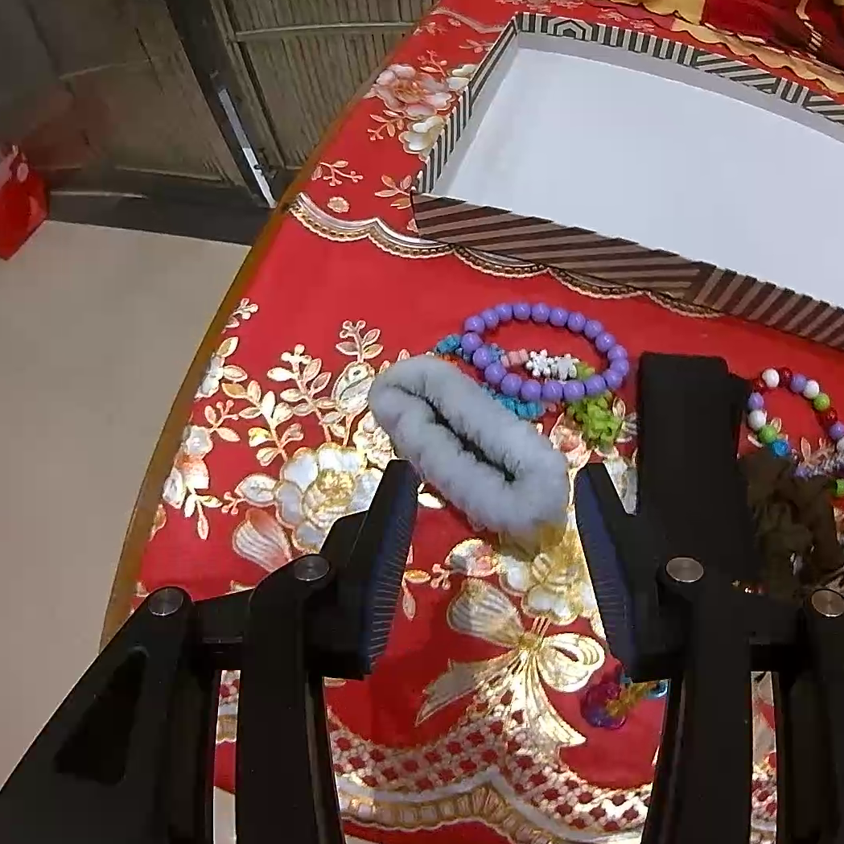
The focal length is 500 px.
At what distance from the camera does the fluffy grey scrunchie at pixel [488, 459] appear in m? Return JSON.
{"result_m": 0.174}
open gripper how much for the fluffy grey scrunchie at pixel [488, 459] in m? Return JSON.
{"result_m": 0.037}
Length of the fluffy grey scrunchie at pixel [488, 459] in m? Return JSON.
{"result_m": 0.087}
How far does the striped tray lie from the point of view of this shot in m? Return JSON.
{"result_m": 0.242}
